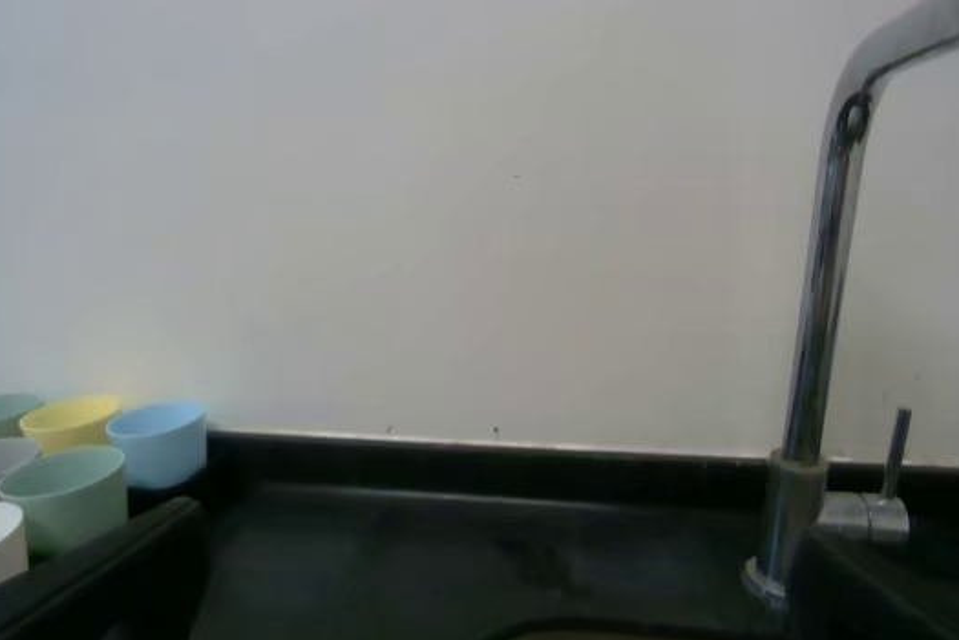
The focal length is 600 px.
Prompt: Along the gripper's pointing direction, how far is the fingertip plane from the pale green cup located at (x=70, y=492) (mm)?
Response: 229mm.

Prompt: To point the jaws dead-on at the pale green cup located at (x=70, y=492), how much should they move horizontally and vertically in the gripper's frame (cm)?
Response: Left 29.6cm and down 20.9cm.

